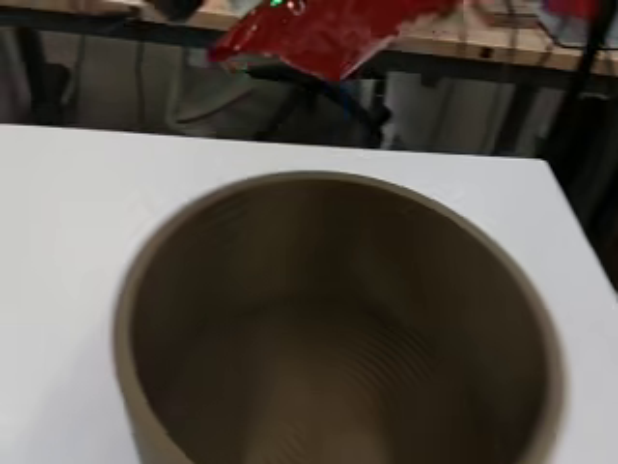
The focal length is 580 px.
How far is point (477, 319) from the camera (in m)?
0.294
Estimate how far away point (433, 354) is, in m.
0.324
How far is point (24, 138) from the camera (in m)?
0.607
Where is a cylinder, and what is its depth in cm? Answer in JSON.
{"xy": [321, 318], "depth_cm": 34.9}
